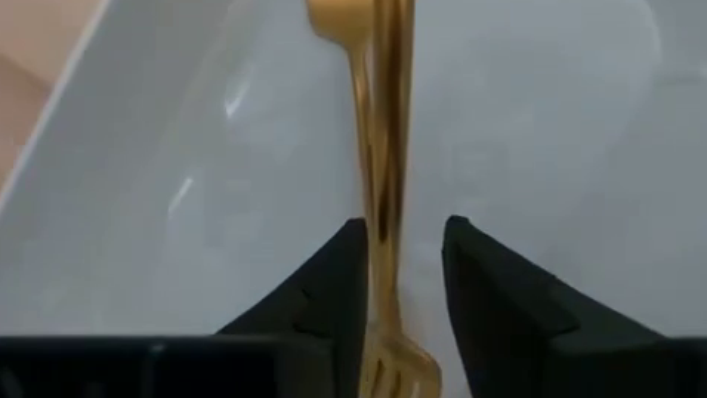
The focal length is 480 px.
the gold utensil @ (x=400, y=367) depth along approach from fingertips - 2 cm
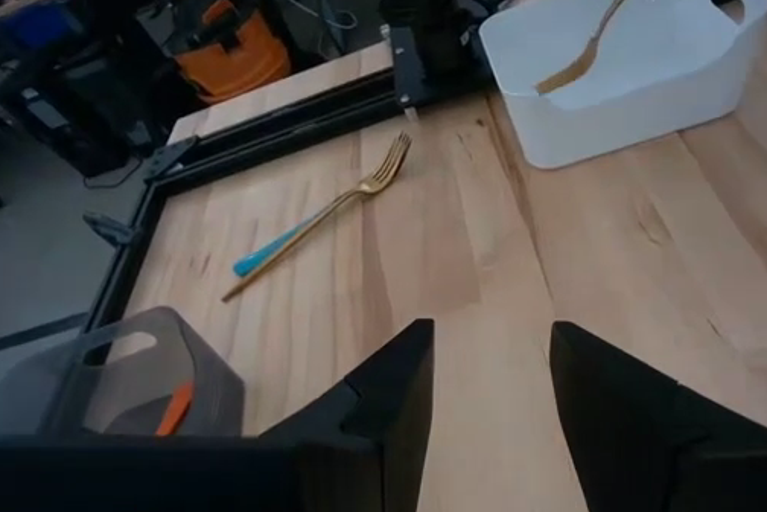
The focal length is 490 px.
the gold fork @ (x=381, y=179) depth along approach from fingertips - 37 cm
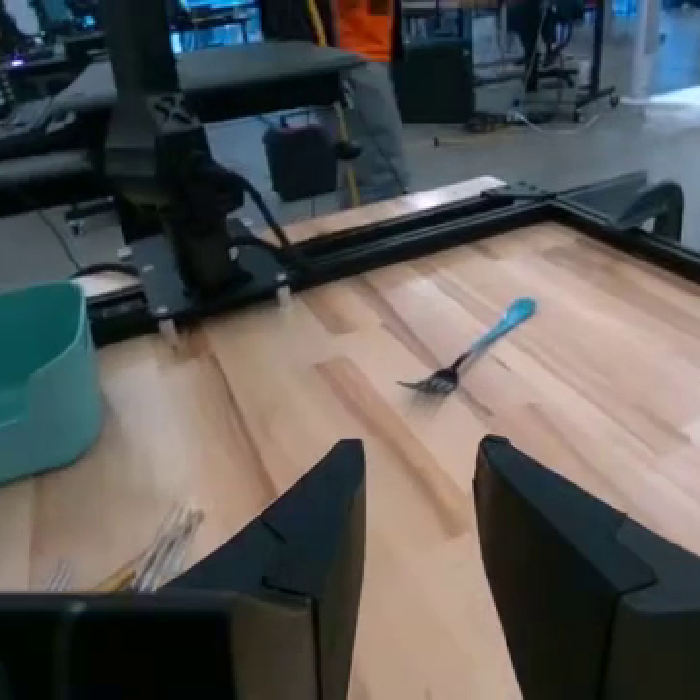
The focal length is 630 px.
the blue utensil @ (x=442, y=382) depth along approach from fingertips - 31 cm
